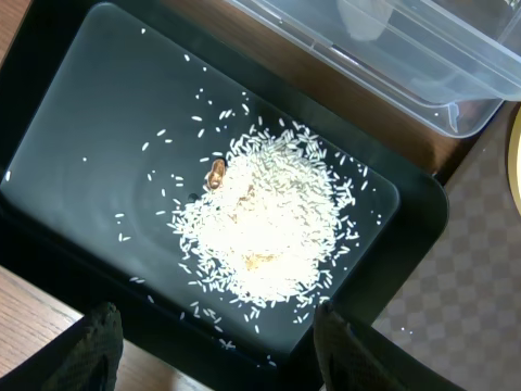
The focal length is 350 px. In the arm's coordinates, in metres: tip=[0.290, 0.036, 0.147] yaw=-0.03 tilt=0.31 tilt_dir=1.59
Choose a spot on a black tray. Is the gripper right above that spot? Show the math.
Black tray: pixel (43, 228)
Spot straight below the gripper: (216, 213)
Error right in the picture ≈ -0.127 m
Error up in the picture ≈ -0.015 m
Picture right, in the arm's axes = (cos(yaw), sin(yaw)) = (cos(-0.03), sin(-0.03)) = (1.000, -0.030)
Picture up, in the arm's axes = (-sin(yaw), cos(yaw)) = (0.030, 1.000)
Move = error right × picture right + error up × picture up = -0.127 × (1.000, -0.030) + (-0.015) × (0.030, 1.000) = (-0.127, -0.011) m
Goal = tip + move = (0.290, 0.036) + (-0.127, -0.011) = (0.163, 0.025) m
Length of the move = √((-0.127)² + (-0.011)²) = 0.127 m
Lined up (within 0.02 m)? 0.127 ≥ 0.02, so no
